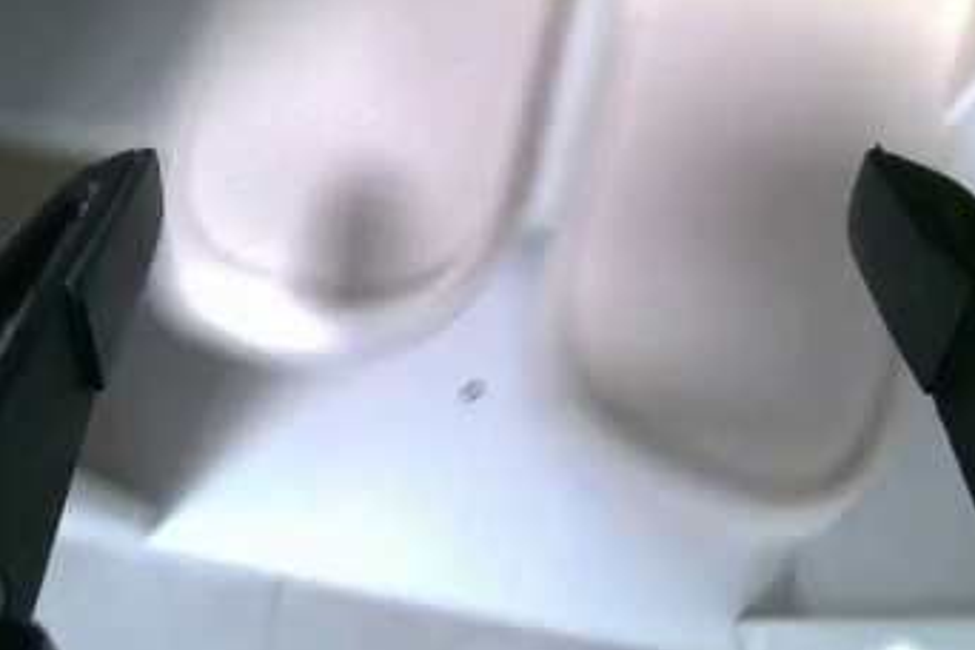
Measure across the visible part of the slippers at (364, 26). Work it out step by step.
Actual size ≈ 7.2 cm
Edge pixels: (214, 4), (552, 55)
Size in the image = √((552 - 214)² + (55 - 4)²) = 342 px
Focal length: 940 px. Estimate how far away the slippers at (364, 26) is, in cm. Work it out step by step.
Distance from the camera = focal length × actual size / size in the image = 940 × 7.2 / 342 = 19.8 cm
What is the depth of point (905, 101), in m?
0.187
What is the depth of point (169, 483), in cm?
37.0
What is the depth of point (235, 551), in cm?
36.2
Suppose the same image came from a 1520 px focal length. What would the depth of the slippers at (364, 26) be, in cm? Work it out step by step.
Distance from the camera = focal length × actual size / size in the image = 1520 × 7.2 / 342 = 32.0 cm
